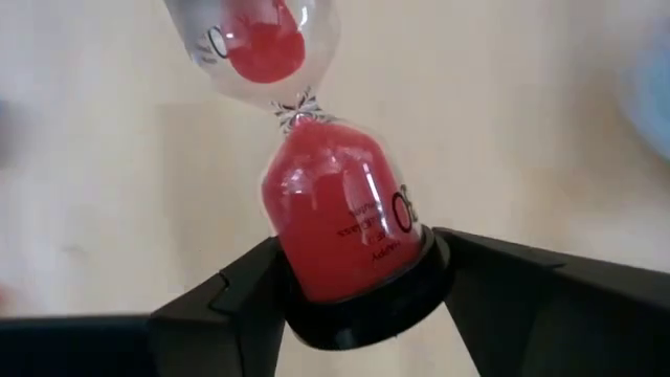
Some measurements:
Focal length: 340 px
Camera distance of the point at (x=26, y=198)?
about 22 centimeters
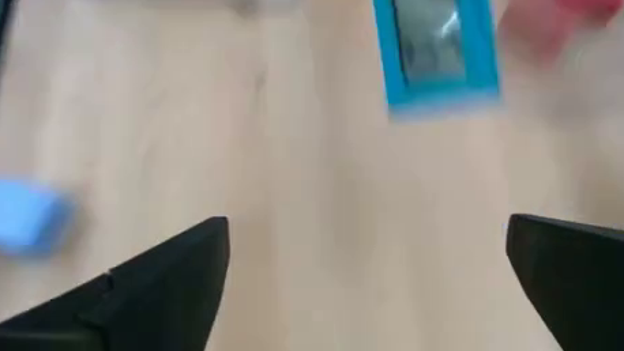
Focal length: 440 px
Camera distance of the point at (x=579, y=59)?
about 40 centimeters
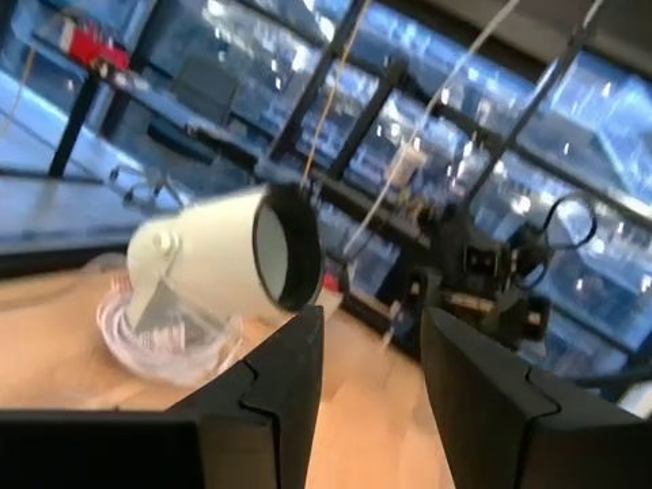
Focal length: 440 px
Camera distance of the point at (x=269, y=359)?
about 8 centimeters
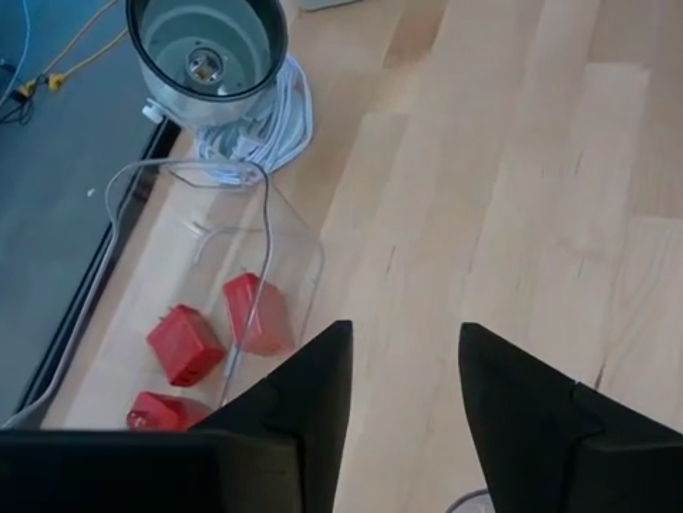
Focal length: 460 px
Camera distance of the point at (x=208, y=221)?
about 48 centimeters
